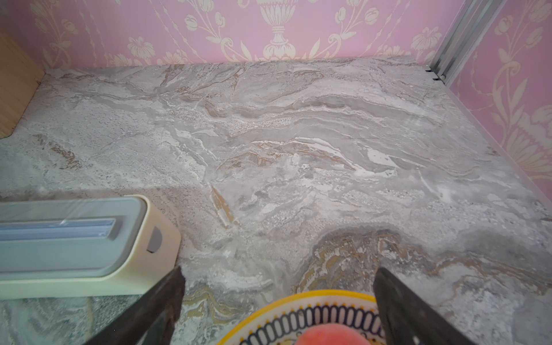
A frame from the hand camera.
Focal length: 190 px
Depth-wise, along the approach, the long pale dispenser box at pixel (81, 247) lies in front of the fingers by 2 centimetres.
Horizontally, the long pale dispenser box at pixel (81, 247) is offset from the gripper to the left.
